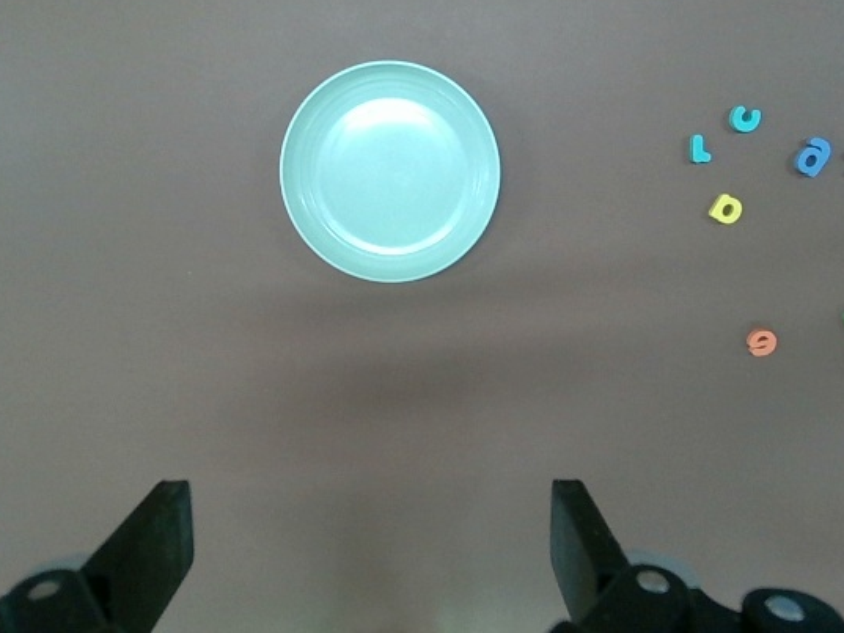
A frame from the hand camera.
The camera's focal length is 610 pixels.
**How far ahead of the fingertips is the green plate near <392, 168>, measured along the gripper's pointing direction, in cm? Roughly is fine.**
41

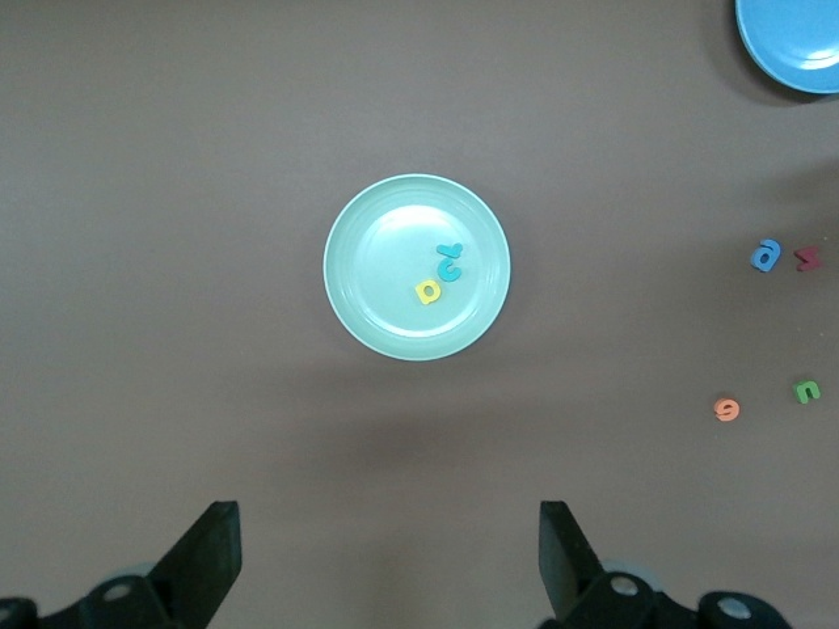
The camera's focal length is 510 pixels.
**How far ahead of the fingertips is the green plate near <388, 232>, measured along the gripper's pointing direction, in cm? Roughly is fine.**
40

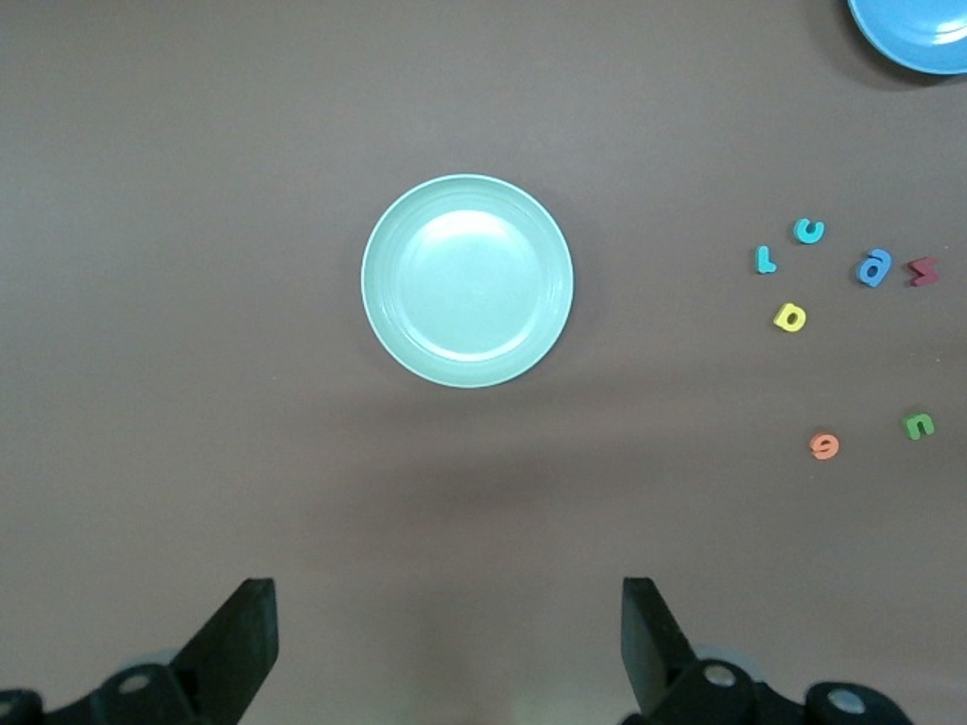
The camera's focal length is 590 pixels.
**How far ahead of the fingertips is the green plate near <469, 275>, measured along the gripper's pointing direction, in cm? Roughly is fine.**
41

